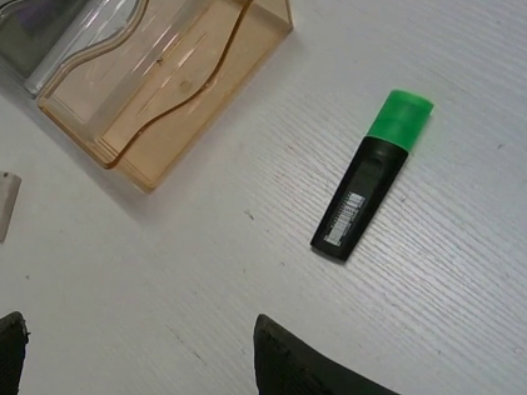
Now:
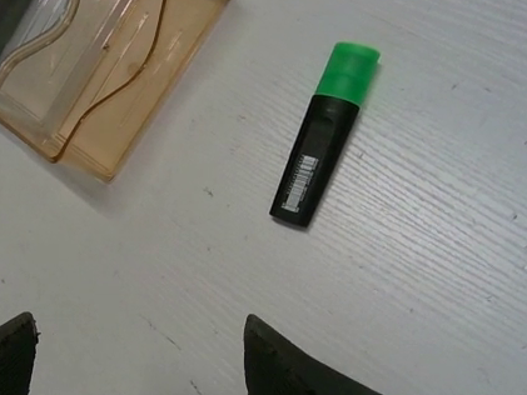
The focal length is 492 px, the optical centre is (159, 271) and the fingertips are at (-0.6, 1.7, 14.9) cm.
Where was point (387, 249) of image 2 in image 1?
[421, 291]
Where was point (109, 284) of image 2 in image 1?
[138, 293]
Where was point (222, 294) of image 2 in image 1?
[253, 316]
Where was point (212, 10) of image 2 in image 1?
[270, 41]
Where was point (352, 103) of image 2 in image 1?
[402, 148]
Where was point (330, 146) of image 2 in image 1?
[377, 186]
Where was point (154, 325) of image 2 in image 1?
[181, 339]
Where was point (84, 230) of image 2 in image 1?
[118, 237]
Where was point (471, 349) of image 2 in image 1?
out of view
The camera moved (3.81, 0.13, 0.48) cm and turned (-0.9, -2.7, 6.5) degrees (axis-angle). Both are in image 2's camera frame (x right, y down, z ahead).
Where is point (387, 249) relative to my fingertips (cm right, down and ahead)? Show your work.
In image 1: (421, 291)
Lens distortion: small
With the camera's turn undone = (421, 291) rotated by (0.9, 2.7, -6.5) degrees = (452, 252)
Shift in x = 452 - 387 = 65 px
Pixels from centre = 452 - 159 = 293 px
Depth = (focal length * move right - pixels from centre * move ahead) / shift = (492 * 3.81 - 293 * 0.48) / 65 = (1874.52 - 140.64) / 65 = 1733.88 / 65 = 26.7 cm
Right of the camera = (x - centre x) * depth / focal length = (387 - 159) * 26.7 / 492 = 12.4 cm
Down from the camera = (y - centre y) * depth / focal length = (249 - 271) * 26.7 / 492 = -1.2 cm
Offset = (right, down, depth) - fingertips = (12.4, -1.2, 26.7) - (-0.6, 1.7, 14.9) = (13.0, -2.9, 11.8) cm
Between the fingers? no
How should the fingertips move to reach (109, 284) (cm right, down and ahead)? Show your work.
In image 1: (138, 293)
Lens distortion: small
With the camera's turn undone = (138, 293) rotated by (0.9, 2.7, -6.5) degrees = (163, 286)
Shift in x = 163 - 109 = 54 px
Pixels from centre = 163 - 159 = 4 px
Depth = (focal length * move right - pixels from centre * move ahead) / shift = (492 * 3.81 - 4 * 0.48) / 54 = (1874.52 - 1.92) / 54 = 1872.6 / 54 = 34.7 cm
Right of the camera = (x - centre x) * depth / focal length = (109 - 159) * 34.7 / 492 = -3.5 cm
Down from the camera = (y - centre y) * depth / focal length = (284 - 271) * 34.7 / 492 = 0.9 cm
Offset = (right, down, depth) - fingertips = (-3.5, 0.9, 34.7) - (-0.6, 1.7, 14.9) = (-2.9, -0.8, 19.8) cm
Between the fingers? no
